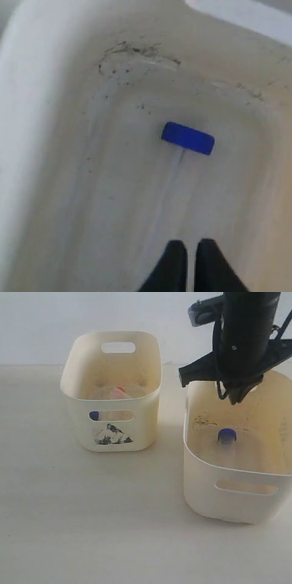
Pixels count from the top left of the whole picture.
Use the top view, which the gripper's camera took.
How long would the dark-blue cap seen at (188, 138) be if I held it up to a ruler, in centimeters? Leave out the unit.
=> 4
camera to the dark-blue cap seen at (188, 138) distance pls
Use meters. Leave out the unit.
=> 0.25
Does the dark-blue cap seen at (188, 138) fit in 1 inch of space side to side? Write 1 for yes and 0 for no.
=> 1
